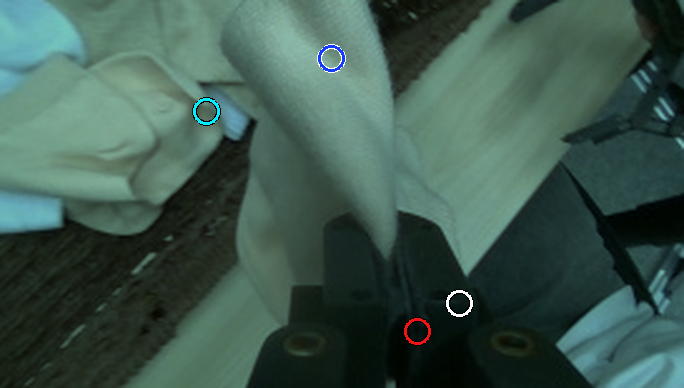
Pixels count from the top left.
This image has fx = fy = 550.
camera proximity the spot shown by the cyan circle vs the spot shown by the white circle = spot shown by the white circle
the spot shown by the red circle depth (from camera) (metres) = 0.080
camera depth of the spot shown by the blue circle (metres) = 0.095
